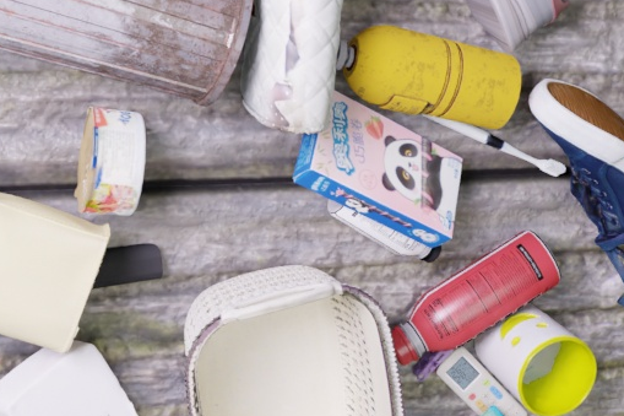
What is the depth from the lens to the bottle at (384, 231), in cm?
103.7
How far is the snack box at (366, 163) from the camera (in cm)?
99.8
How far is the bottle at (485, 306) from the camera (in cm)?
108.0
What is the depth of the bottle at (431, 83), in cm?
98.7
